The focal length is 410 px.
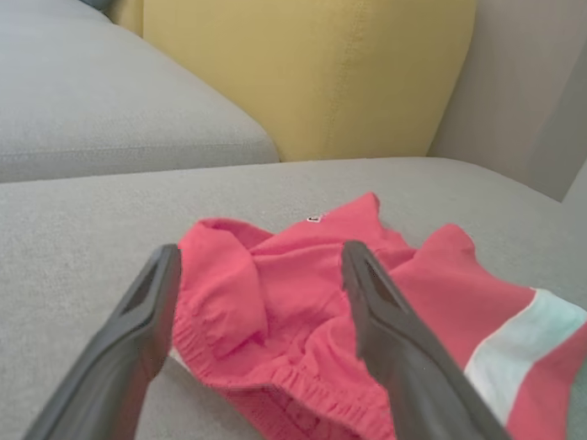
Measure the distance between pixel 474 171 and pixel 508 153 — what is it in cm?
14.6

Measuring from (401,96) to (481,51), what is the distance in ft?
0.658

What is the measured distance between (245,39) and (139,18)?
0.860 metres

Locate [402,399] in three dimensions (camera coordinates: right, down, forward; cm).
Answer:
(1.9, 3.1, 7.2)

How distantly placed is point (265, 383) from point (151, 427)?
0.210 feet

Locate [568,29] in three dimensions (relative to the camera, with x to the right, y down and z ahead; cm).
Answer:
(43.6, -30.3, 67.5)

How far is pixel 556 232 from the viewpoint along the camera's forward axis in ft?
1.633

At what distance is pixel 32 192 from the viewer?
36.0cm

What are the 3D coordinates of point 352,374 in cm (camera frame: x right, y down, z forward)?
(2.8, 7.5, 20.2)

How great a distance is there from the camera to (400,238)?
361 mm

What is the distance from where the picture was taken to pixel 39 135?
0.521 metres

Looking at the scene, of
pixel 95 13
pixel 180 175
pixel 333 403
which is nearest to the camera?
pixel 333 403

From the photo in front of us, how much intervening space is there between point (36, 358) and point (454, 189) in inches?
19.64

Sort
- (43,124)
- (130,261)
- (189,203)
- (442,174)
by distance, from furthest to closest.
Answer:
(442,174) > (43,124) > (189,203) > (130,261)

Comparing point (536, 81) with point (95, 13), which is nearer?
point (536, 81)

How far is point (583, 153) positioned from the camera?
881mm

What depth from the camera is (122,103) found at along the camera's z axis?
63.8 cm

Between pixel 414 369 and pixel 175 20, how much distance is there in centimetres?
130.6

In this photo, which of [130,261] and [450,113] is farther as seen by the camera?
[450,113]

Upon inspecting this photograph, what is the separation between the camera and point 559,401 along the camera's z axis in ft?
0.888

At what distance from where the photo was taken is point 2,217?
0.308 meters

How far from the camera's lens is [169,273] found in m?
0.092
